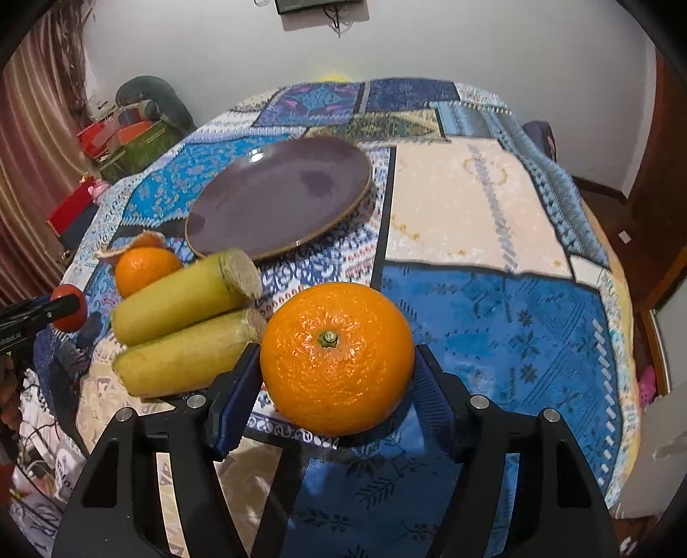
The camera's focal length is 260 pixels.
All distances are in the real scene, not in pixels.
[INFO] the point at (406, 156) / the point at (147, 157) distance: 1521 millimeters
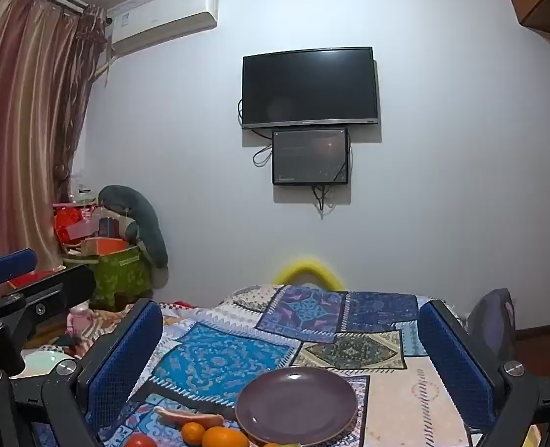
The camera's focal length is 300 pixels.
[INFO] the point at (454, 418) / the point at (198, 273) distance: 1663 millimeters
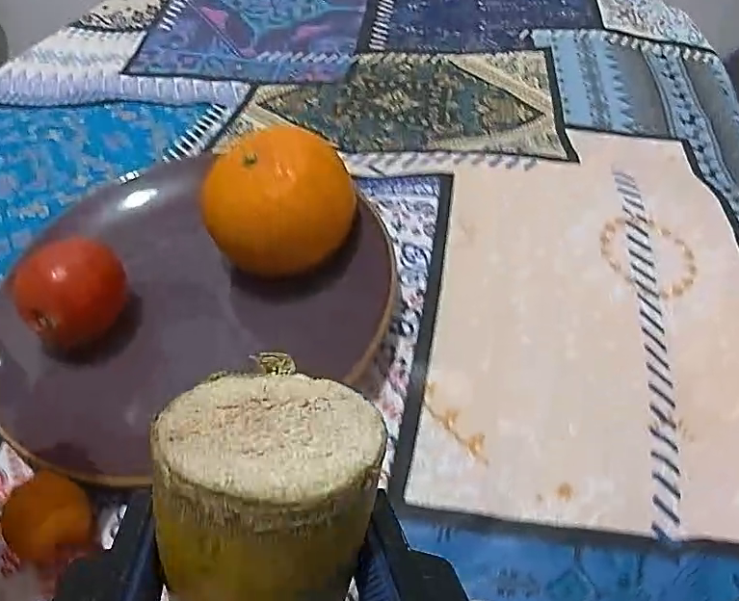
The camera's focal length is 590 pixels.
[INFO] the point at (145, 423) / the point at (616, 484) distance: 185 millimeters
